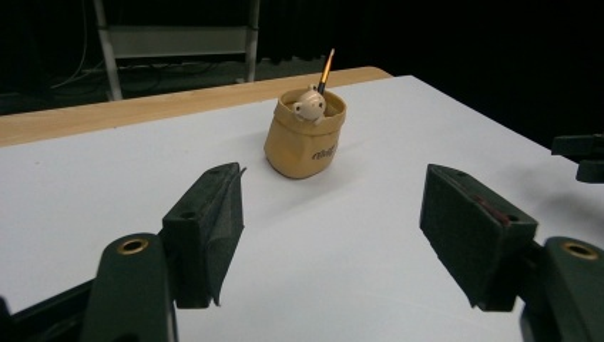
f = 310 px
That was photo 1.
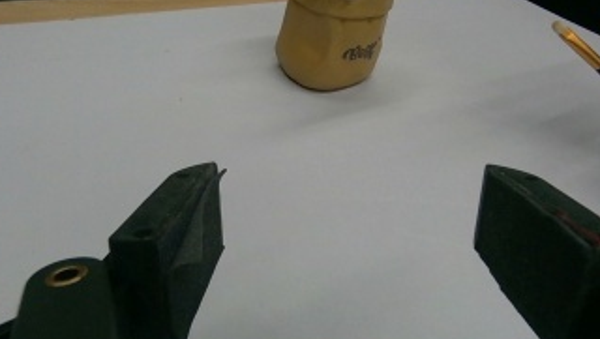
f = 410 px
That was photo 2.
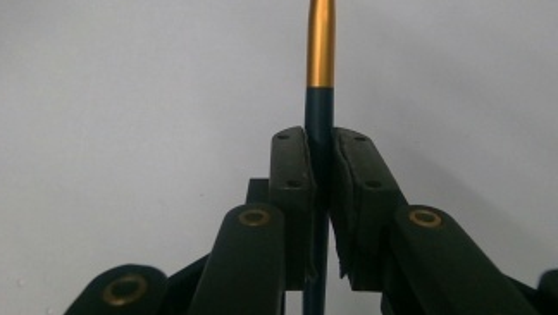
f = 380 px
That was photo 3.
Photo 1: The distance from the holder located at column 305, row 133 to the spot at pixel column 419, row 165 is 19.4 cm.
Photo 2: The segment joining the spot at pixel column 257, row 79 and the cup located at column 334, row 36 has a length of 7.1 cm.
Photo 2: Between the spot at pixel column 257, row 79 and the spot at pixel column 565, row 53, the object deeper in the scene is the spot at pixel column 565, row 53.
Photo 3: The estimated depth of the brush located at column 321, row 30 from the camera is 8.1 cm.
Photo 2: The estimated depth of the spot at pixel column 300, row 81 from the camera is 31.7 cm.
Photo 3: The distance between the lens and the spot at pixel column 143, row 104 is 19.5 cm.
